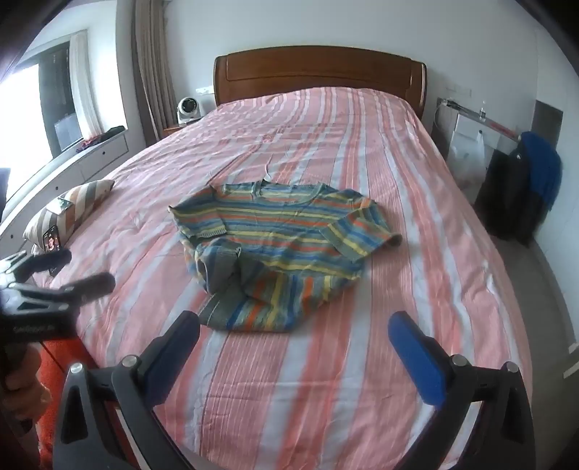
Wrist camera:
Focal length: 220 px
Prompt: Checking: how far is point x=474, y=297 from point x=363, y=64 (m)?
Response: Estimated: 1.792 m.

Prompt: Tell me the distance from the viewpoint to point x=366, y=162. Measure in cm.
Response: I'd say 70.8 cm.

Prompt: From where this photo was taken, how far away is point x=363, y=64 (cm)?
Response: It's about 122.4 cm away.

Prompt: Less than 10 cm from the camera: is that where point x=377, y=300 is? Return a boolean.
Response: false

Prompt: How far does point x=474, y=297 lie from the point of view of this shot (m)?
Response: About 0.308 m from the camera.

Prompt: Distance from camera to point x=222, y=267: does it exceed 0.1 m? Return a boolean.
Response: true

